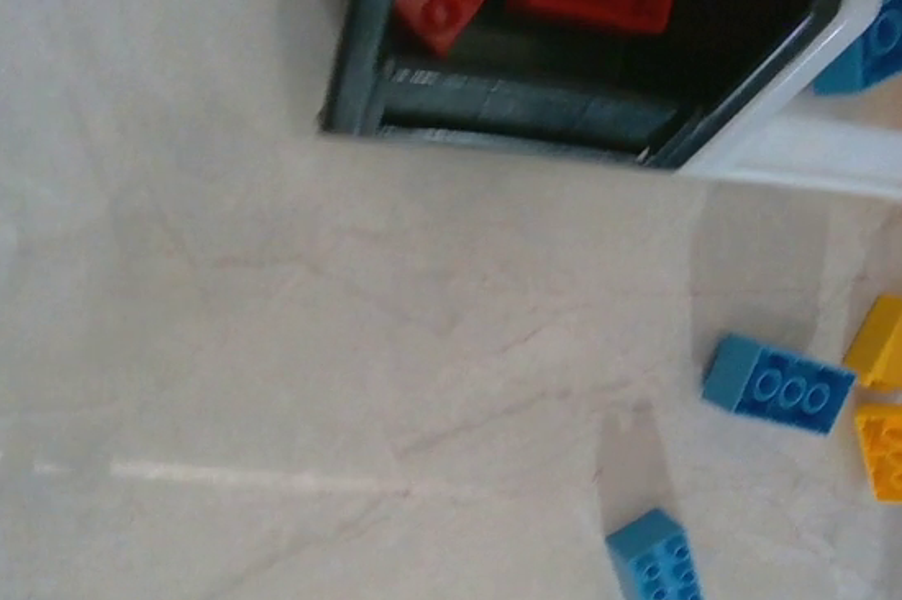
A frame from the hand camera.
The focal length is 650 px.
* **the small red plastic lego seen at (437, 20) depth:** 18.3 cm
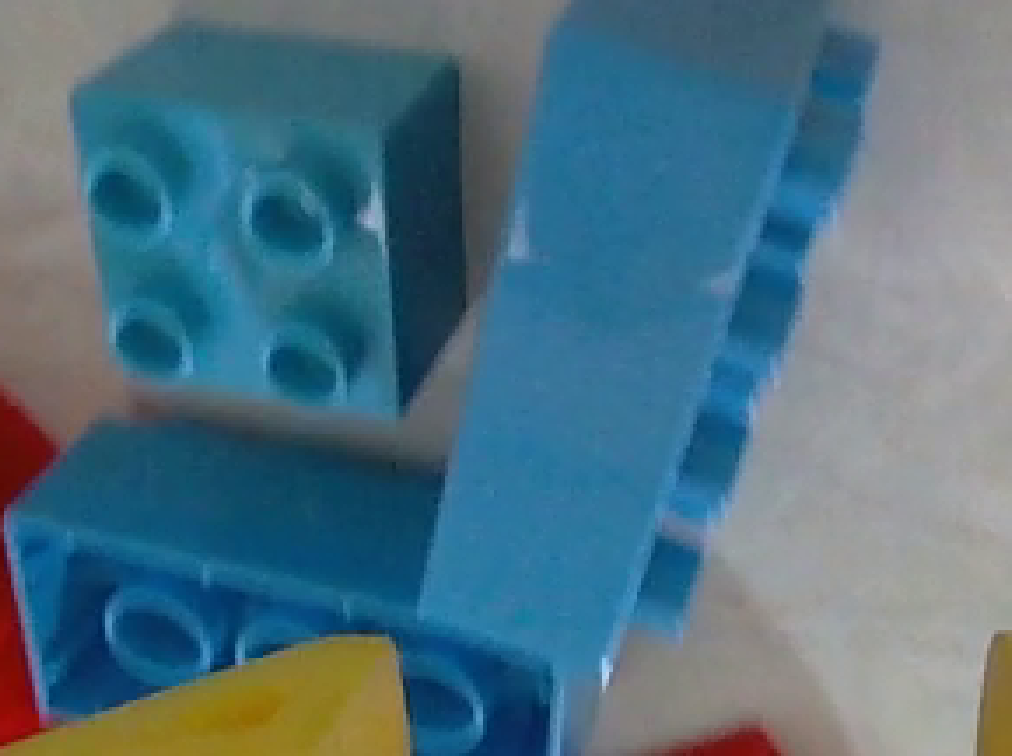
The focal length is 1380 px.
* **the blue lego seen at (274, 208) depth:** 12.5 cm
